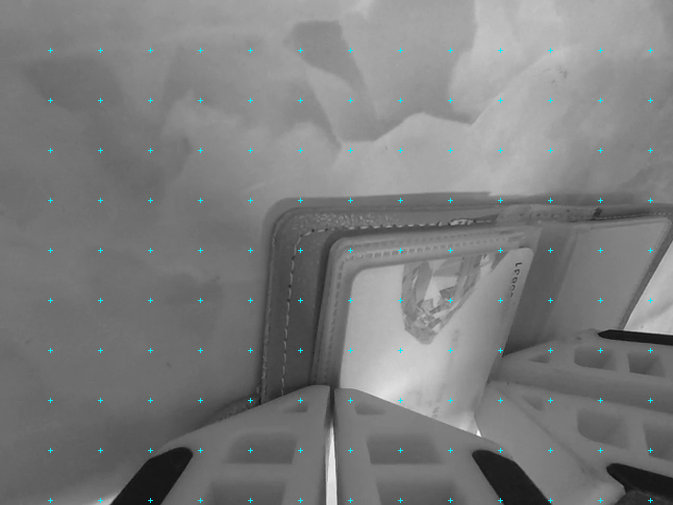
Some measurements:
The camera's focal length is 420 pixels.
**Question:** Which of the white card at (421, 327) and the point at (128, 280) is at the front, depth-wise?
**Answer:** the point at (128, 280)

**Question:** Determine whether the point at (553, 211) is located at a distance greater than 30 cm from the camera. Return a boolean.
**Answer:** false

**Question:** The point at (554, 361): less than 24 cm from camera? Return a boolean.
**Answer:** true

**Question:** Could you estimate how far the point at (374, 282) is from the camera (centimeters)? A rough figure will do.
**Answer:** approx. 9 cm

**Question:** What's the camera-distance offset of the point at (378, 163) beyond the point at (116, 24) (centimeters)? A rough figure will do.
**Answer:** approx. 3 cm

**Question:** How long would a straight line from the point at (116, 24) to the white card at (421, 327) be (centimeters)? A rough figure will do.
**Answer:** approx. 8 cm

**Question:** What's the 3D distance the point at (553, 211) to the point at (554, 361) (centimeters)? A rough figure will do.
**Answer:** approx. 4 cm

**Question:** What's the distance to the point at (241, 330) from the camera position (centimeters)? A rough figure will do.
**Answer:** approx. 8 cm

